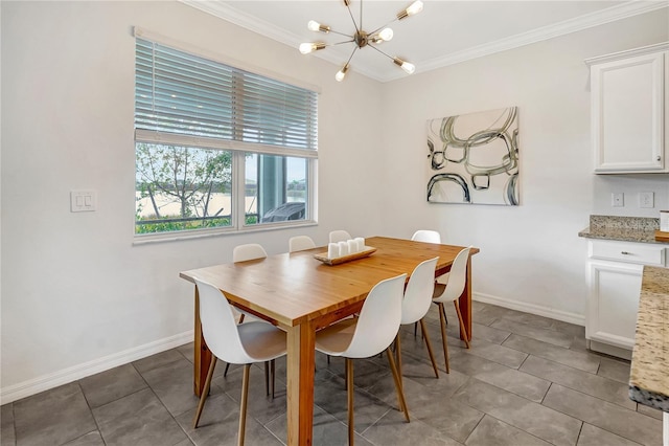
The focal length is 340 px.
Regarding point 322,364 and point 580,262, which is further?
point 580,262

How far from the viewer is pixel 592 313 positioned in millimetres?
2508

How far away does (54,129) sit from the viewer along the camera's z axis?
81.6 inches

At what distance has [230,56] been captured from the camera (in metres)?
2.88

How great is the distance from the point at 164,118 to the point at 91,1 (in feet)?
2.60

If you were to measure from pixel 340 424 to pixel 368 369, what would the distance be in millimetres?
589

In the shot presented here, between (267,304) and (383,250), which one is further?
(383,250)

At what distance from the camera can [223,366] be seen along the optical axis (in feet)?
7.82

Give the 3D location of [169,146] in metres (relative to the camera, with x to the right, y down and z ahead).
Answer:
(-1.29, -0.60, 2.64)

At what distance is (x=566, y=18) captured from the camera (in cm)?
297

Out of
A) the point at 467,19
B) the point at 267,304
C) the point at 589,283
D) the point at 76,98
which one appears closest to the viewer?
the point at 267,304

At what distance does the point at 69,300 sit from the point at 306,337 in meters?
1.77

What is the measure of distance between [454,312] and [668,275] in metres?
2.21

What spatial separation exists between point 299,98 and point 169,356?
2625 millimetres

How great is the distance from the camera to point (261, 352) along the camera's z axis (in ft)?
5.35

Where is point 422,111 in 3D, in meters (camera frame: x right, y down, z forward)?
(1.07, -1.35, 4.09)

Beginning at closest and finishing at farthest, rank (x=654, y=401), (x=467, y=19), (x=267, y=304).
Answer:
(x=654, y=401) → (x=267, y=304) → (x=467, y=19)

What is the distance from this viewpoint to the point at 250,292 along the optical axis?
1.60 meters

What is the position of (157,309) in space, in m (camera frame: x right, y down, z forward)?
(-1.35, 0.66, 2.57)

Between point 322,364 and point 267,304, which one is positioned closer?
point 267,304

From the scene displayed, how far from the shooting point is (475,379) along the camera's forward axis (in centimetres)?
219

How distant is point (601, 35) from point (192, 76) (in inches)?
136

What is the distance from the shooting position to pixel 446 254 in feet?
8.27
